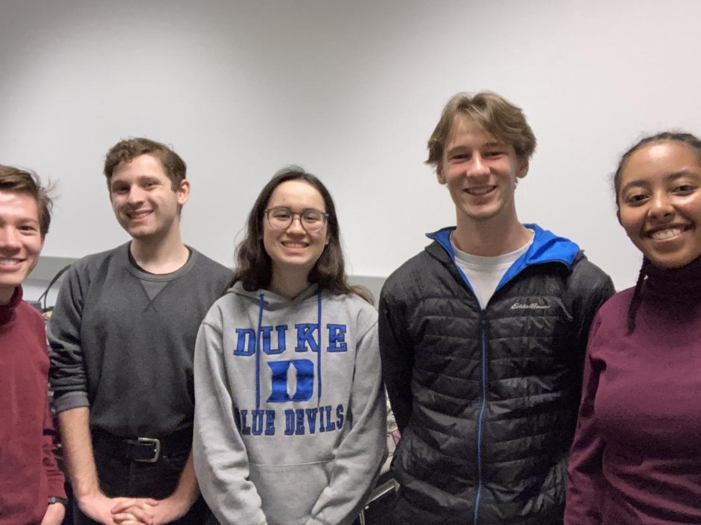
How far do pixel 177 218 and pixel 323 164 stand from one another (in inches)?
40.7

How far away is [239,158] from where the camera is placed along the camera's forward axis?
2.70 metres

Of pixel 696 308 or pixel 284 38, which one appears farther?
pixel 284 38

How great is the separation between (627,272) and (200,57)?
2.22 m

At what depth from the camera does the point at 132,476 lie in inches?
57.3

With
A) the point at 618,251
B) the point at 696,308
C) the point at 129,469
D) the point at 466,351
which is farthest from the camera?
the point at 618,251

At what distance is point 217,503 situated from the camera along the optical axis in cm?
128

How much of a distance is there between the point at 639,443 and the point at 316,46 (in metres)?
2.12

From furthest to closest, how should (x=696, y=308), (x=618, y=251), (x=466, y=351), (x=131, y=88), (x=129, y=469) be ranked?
(x=131, y=88), (x=618, y=251), (x=129, y=469), (x=466, y=351), (x=696, y=308)

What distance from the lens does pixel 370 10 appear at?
236cm

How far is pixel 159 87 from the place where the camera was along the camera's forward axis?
2858 millimetres

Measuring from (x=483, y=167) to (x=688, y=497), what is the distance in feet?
2.40

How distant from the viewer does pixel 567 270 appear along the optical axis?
122 centimetres

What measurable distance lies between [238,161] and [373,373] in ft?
5.47

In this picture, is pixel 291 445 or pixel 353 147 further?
pixel 353 147

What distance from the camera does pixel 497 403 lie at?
118 centimetres

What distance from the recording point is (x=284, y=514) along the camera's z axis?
1.29m

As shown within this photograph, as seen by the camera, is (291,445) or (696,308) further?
(291,445)

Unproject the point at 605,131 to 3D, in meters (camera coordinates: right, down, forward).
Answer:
(0.94, -0.49, 2.02)

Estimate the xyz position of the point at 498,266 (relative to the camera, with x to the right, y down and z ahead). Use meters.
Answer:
(0.34, 0.01, 1.25)

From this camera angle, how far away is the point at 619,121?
199 cm

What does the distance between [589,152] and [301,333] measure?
136cm

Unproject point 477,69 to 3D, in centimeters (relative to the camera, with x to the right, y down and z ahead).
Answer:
(51, -78, 219)
